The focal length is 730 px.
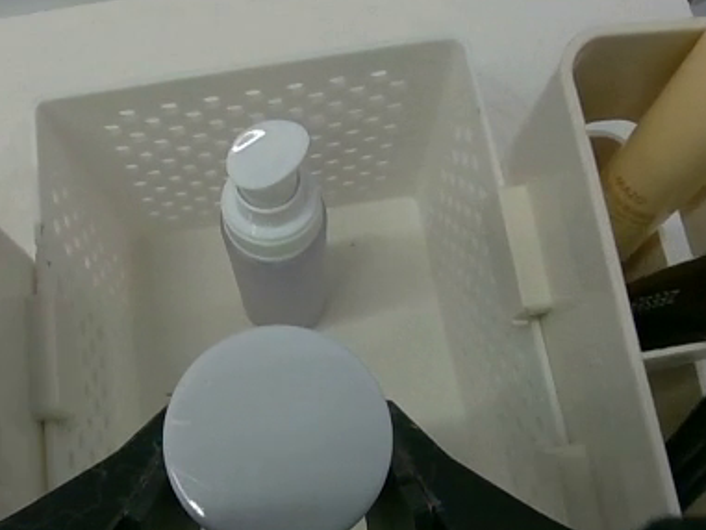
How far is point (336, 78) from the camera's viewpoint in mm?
207

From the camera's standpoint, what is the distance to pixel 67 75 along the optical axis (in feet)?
1.005

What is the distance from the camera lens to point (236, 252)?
0.202m

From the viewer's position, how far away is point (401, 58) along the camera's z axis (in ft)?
0.670

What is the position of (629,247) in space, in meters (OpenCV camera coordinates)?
(0.065, -0.004, 0.180)

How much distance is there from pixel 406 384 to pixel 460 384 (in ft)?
0.063

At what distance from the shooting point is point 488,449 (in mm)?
241

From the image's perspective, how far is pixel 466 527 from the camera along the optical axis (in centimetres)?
8.0

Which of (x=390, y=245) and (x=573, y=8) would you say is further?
(x=573, y=8)

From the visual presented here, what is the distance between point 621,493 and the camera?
5.65 inches

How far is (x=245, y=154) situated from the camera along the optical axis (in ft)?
0.575

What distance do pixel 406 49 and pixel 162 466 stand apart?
138 millimetres

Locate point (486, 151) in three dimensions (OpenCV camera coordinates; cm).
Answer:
(3.4, -2.9, 19.7)

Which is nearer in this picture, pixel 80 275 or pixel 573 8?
pixel 80 275

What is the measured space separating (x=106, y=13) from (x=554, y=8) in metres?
0.194

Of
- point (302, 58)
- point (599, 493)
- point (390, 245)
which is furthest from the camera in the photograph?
point (390, 245)

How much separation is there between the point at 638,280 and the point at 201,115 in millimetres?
124

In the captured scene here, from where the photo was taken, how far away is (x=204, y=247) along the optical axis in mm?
280

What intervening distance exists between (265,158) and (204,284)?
11.1 cm

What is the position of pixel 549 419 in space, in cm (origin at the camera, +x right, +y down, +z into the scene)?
(4.4, 3.5, 16.9)

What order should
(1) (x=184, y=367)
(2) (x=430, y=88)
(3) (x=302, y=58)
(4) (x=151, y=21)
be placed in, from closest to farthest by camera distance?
(3) (x=302, y=58)
(2) (x=430, y=88)
(1) (x=184, y=367)
(4) (x=151, y=21)

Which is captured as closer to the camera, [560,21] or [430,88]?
[430,88]

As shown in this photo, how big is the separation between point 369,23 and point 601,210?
0.206 meters
